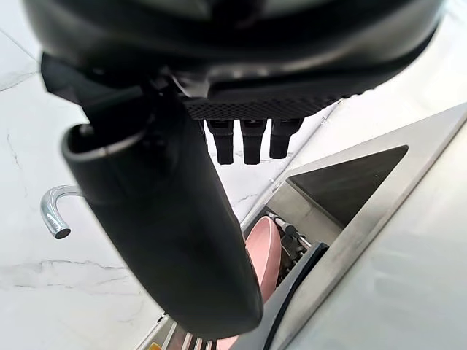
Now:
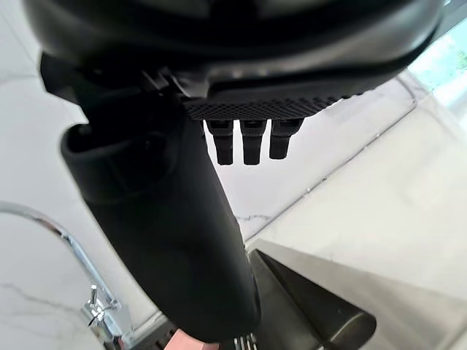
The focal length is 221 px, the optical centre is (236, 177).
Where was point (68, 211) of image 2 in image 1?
hidden
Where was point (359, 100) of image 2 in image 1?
hidden
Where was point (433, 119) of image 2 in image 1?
[446, 13]
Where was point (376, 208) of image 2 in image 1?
[404, 118]
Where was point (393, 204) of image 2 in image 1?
[420, 109]
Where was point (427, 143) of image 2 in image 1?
[444, 39]
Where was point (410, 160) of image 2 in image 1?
[430, 62]
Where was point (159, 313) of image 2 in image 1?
hidden
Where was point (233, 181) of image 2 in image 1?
hidden
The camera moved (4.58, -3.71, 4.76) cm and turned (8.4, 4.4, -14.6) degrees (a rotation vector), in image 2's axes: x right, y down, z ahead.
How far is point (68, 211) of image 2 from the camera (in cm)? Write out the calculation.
Match in image 1: hidden, so can't triangulate
Estimated depth ≈ 50.7 cm
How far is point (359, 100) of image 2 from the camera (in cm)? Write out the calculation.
Match in image 1: hidden, so can't triangulate
Estimated depth ≈ 62.2 cm
